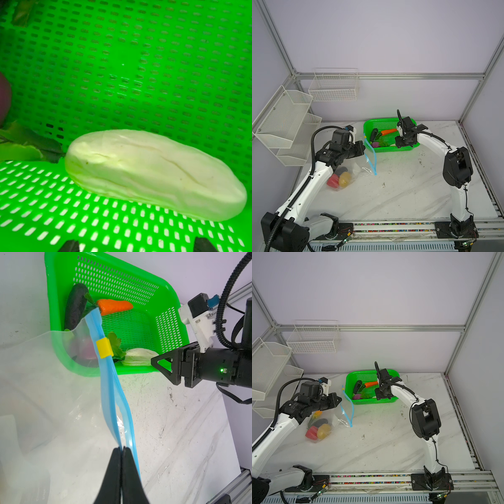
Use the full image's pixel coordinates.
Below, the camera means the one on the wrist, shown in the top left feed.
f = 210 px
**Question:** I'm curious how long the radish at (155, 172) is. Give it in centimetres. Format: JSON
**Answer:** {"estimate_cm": 12.6}

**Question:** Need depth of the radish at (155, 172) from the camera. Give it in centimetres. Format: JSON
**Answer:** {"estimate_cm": 13.9}

